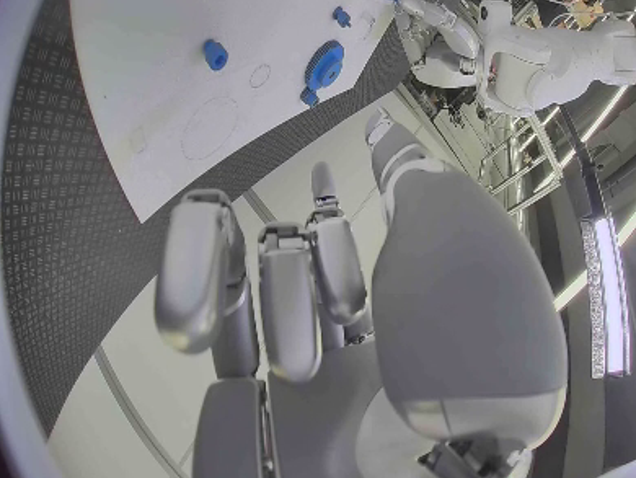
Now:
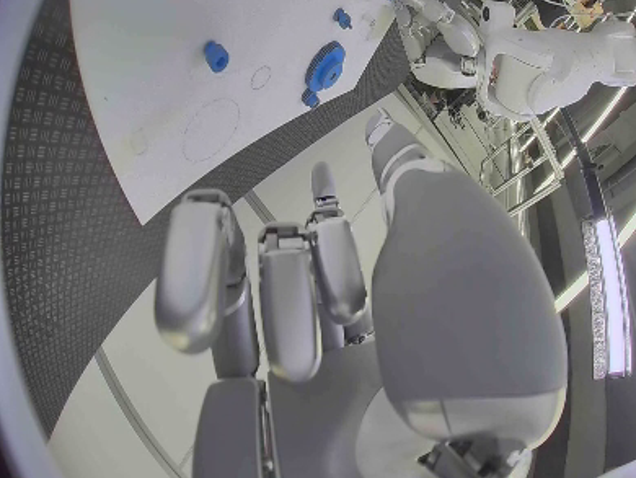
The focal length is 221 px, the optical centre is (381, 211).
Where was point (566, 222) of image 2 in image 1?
[565, 221]
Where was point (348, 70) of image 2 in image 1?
[347, 69]
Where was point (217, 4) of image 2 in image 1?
[216, 2]
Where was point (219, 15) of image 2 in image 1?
[218, 14]
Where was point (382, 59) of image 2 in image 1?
[381, 58]
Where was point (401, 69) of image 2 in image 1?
[401, 67]
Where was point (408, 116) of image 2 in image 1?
[408, 115]
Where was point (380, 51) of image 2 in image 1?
[380, 49]
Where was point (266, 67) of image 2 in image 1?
[265, 66]
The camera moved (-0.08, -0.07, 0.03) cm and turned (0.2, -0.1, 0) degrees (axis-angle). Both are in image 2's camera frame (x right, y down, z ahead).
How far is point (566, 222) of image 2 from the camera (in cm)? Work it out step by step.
Same point in image 1: (565, 221)
Lens distortion: too large to triangulate
Estimated depth ≈ 218.8 cm
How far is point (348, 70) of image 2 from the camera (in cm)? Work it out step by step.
Same point in image 1: (347, 69)
Lens distortion: too large to triangulate
Estimated depth ≈ 34.6 cm
